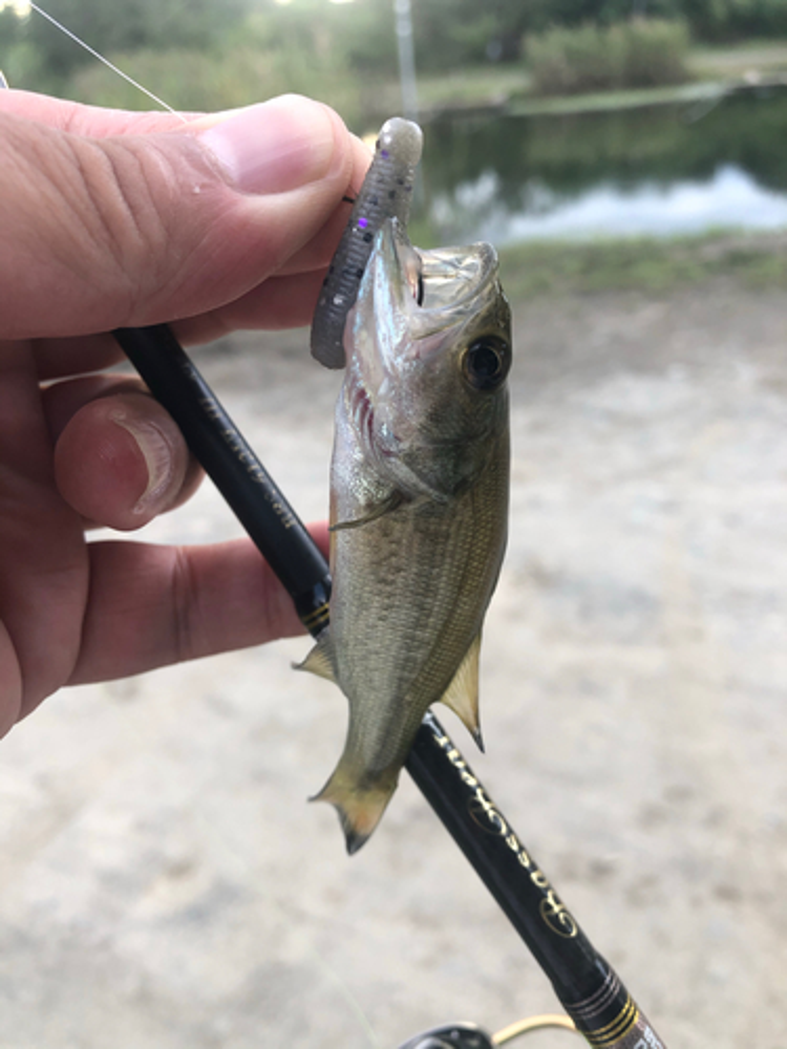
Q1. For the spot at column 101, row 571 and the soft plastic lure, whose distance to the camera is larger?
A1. The spot at column 101, row 571 lies farther out.

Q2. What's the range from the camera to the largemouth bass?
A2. Roughly 141 mm from the viewpoint.

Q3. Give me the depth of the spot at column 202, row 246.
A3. It's about 143 mm away.

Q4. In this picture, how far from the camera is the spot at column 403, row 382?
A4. I'd estimate 138 mm.

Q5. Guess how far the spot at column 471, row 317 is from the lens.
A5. About 135 mm from the camera.

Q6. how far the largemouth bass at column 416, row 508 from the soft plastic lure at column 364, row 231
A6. Somewhere around 35 mm.

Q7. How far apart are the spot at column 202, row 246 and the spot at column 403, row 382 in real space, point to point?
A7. About 32 mm, straight-line.

